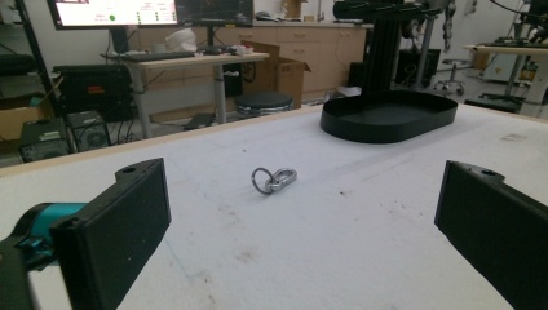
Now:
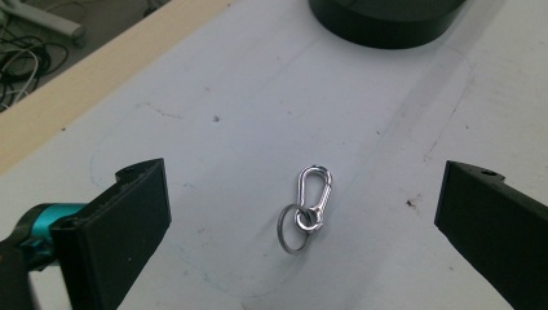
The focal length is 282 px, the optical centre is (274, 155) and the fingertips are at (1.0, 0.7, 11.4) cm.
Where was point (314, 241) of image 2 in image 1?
[275, 194]
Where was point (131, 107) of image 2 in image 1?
[201, 141]
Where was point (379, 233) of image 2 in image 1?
[316, 199]
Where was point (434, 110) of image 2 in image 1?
[378, 165]
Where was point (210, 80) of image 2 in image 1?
[249, 139]
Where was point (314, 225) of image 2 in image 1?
[277, 184]
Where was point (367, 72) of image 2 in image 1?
[342, 148]
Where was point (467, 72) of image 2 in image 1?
[409, 156]
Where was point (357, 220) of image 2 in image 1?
[305, 192]
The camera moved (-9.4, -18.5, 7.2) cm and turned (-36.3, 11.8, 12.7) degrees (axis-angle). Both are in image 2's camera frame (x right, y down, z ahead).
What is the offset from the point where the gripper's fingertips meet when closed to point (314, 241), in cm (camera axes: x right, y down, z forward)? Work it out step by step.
In image 1: (275, 194)
Lens distortion: small
Corrected for the turn = (275, 194) rotated by (36.3, -11.8, -12.7) degrees = (198, 8)
Disparity in y = 8 - 241 = -233 px
Pixels from centre = 8 - 155 = -147 px
Depth = (focal length × move down - pixels from centre × move ahead) / disparity = (282 × (-18.5) - (-147) × 7.2) / (-233) = (-5217 - (-1058.4)) / (-233) = -4158.6 / (-233) = 17.8 cm
Right of the camera = (x - centre x) × depth / focal length = (314 - 274) × 17.8 / 282 = 2.5 cm
Down from the camera = (y - centre y) × depth / focal length = (241 - 155) × 17.8 / 282 = 5.4 cm
Offset = (right, down, depth) - fingertips = (2.5, 5.4, 17.8) - (1.0, 0.7, 11.4) = (1.5, 4.7, 6.4) cm
If I closed now, would that point be between the fingertips? no
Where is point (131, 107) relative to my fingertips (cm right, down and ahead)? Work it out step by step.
In image 1: (201, 141)
Lens distortion: small
Corrected for the turn = (201, 141) rotated by (36.3, -11.8, -12.7) degrees = (75, -51)
Disparity in y = -51 - 107 = -158 px
Pixels from centre = -51 - 155 = -206 px
Depth = (focal length × move down - pixels from centre × move ahead) / disparity = (282 × (-18.5) - (-206) × 7.2) / (-158) = (-5217 - (-1483.2)) / (-158) = -3733.8 / (-158) = 23.6 cm
Right of the camera = (x - centre x) × depth / focal length = (131 - 274) × 23.6 / 282 = -12.0 cm
Down from the camera = (y - centre y) × depth / focal length = (107 - 155) × 23.6 / 282 = -4.0 cm
Offset = (right, down, depth) - fingertips = (-12.0, -4.0, 23.6) - (1.0, 0.7, 11.4) = (-13.0, -4.7, 12.2) cm
If I closed now, would that point be between the fingertips? no
